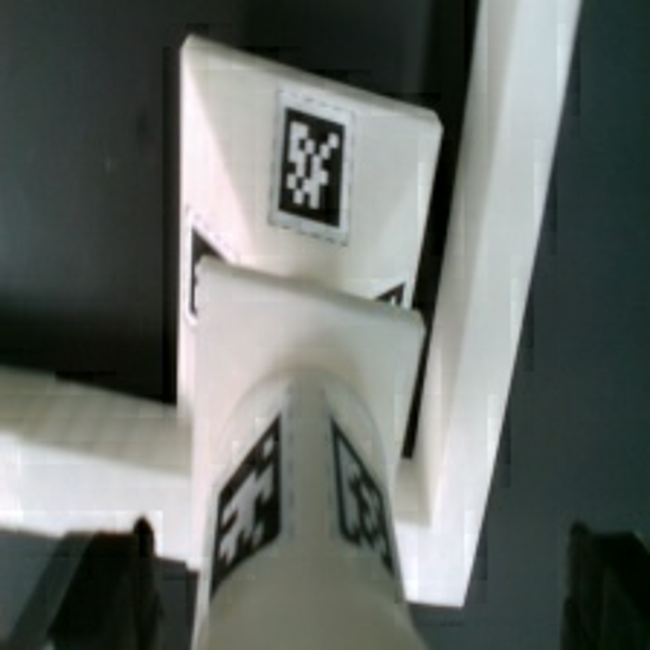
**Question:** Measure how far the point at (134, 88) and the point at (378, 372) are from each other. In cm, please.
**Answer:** 11.2 cm

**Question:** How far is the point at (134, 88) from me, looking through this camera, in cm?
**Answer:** 16.7 cm

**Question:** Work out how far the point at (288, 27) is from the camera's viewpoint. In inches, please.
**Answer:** 6.6 in

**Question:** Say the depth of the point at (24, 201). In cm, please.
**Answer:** 17.1 cm

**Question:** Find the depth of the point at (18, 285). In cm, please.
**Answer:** 17.7 cm

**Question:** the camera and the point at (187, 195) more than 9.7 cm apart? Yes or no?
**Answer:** yes

